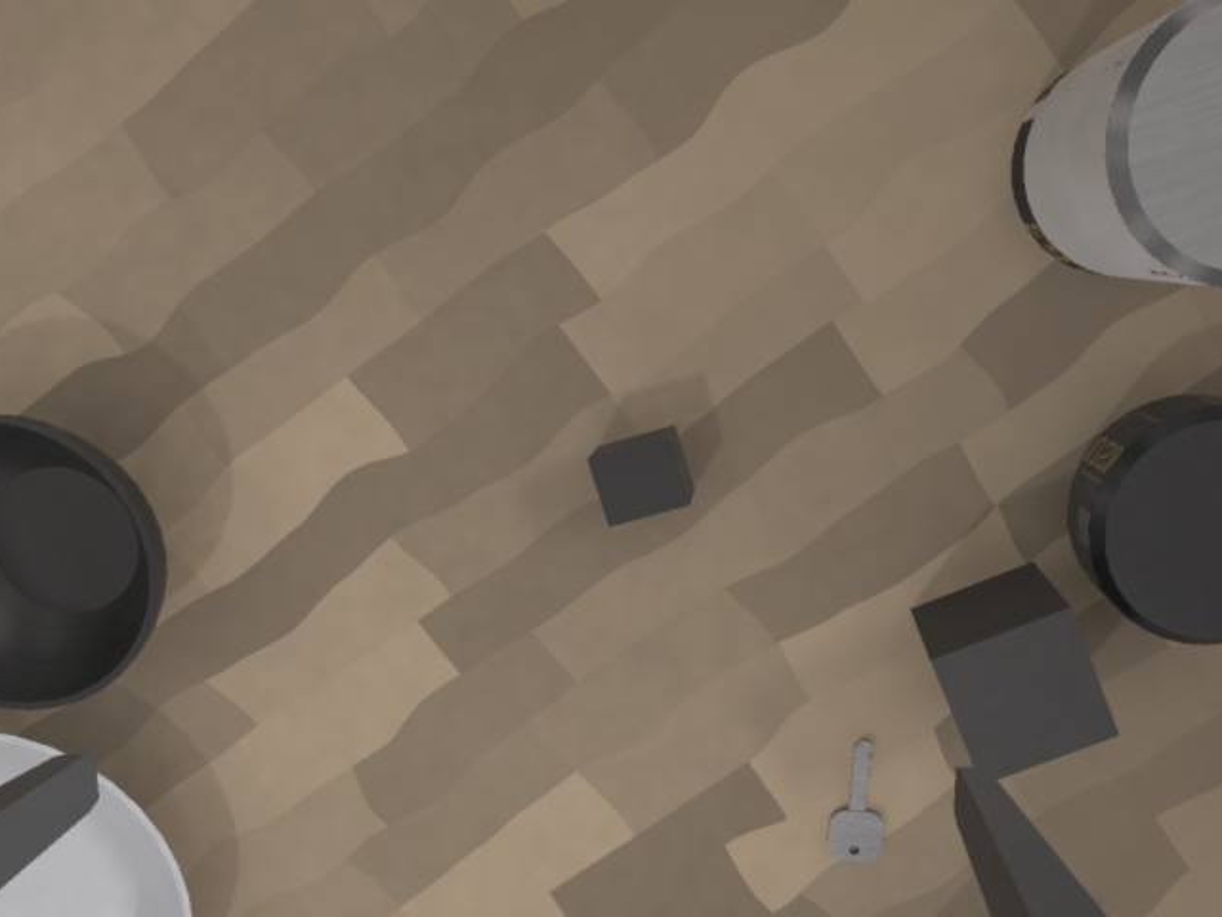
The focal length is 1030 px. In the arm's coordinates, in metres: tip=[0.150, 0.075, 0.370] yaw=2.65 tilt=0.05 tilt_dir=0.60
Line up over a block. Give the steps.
Block: pixel (642, 476)
Where the gripper would land: (702, 383)
Error right in the picture ≈ -0.019 m
Error up in the picture ≈ -0.030 m
Picture right, in the arm's axes = (cos(yaw), sin(yaw)) = (cos(2.65), sin(2.65)) = (-0.882, 0.472)
Picture up, in the arm's axes = (-sin(yaw), cos(yaw)) = (-0.472, -0.882)
Move = error right · picture right + error up · picture up = -0.019 · (-0.882, 0.472) + (-0.030) · (-0.472, -0.882) = (0.031, 0.017) m
New position = tip + move = (0.150, 0.075) + (0.031, 0.017) = (0.181, 0.092) m
Distance to move = √(0.031² + 0.017²) = 0.035 m
Lined up before the move (within 0.02 m)? 0.035 ≥ 0.02, so no
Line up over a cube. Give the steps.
Cube: pixel (1014, 671)
Where the gripper would land: (702, 383)
Error right in the picture ≈ 0.108 m
Error up in the picture ≈ -0.090 m
Picture right, in the arm's axes = (cos(yaw), sin(yaw)) = (cos(2.65), sin(2.65)) = (-0.882, 0.472)
Picture up, in the arm's axes = (-sin(yaw), cos(yaw)) = (-0.472, -0.882)
Move = error right · picture right + error up · picture up = 0.108 · (-0.882, 0.472) + (-0.090) · (-0.472, -0.882) = (-0.053, 0.130) m
New position = tip + move = (0.150, 0.075) + (-0.053, 0.130) = (0.097, 0.205) m
Distance to move = √((-0.053)² + 0.130²) = 0.140 m
Lined up before the move (within 0.02 m)? 0.140 ≥ 0.02, so no
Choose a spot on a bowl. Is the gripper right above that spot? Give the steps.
Bowl: pixel (35, 562)
Where the gripper would land: (702, 383)
Error right in the picture ≈ -0.256 m
Error up in the picture ≈ -0.071 m
Picture right, in the arm's axes = (cos(yaw), sin(yaw)) = (cos(2.65), sin(2.65)) = (-0.882, 0.472)
Picture up, in the arm's axes = (-sin(yaw), cos(yaw)) = (-0.472, -0.882)
Move = error right · picture right + error up · picture up = -0.256 · (-0.882, 0.472) + (-0.071) · (-0.472, -0.882) = (0.259, -0.058) m
New position = tip + move = (0.150, 0.075) + (0.259, -0.058) = (0.409, 0.017) m
Distance to move = √(0.259² + (-0.058)²) = 0.265 m
Lined up (within 0.02 m)? 0.265 ≥ 0.02, so no
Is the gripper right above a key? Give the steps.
Key: pixel (856, 816)
Where the gripper would land: (702, 383)
Error right in the picture ≈ 0.062 m
Error up in the picture ≈ -0.172 m
Picture right, in the arm's axes = (cos(yaw), sin(yaw)) = (cos(2.65), sin(2.65)) = (-0.882, 0.472)
Picture up, in the arm's axes = (-sin(yaw), cos(yaw)) = (-0.472, -0.882)
Move = error right · picture right + error up · picture up = 0.062 · (-0.882, 0.472) + (-0.172) · (-0.472, -0.882) = (0.026, 0.181) m
New position = tip + move = (0.150, 0.075) + (0.026, 0.181) = (0.176, 0.256) m
Distance to move = √(0.026² + 0.181²) = 0.183 m
Lined up (within 0.02 m)? 0.183 ≥ 0.02, so no
